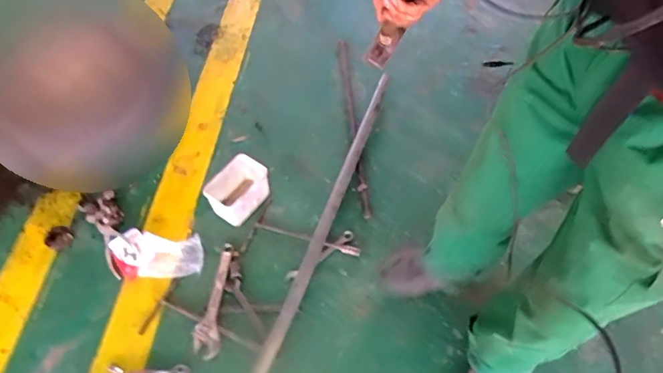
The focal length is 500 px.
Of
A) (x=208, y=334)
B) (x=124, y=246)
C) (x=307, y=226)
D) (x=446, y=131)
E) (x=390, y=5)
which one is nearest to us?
(x=390, y=5)

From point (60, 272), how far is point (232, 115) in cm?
63.2

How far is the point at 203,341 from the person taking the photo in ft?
3.62

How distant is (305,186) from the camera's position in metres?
1.39

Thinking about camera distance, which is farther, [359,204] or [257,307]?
[359,204]

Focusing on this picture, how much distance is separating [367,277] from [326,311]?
13.6cm

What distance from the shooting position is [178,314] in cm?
115.8

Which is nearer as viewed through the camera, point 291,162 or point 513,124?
point 513,124

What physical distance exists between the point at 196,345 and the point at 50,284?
0.42 metres

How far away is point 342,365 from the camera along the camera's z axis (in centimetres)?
109.2

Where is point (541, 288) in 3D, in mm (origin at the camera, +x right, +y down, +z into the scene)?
(285, 138, 677)

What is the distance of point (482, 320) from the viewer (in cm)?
101.0

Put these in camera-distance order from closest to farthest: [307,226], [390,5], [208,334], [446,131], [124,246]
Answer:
[390,5], [208,334], [124,246], [307,226], [446,131]

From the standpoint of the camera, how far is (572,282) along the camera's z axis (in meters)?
0.64

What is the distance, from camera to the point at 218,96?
1.55m

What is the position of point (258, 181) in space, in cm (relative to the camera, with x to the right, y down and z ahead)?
(-18.5, -1.3, 127.2)

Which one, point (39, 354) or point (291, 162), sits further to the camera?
point (291, 162)

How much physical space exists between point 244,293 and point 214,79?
0.73m

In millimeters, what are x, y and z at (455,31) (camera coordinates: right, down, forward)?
(422, -526, 1699)

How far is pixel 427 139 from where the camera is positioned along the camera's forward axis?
1472 mm

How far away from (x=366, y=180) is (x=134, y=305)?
0.66m

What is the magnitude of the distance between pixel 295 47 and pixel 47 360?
1169 mm

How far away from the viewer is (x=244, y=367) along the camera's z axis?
3.536 ft
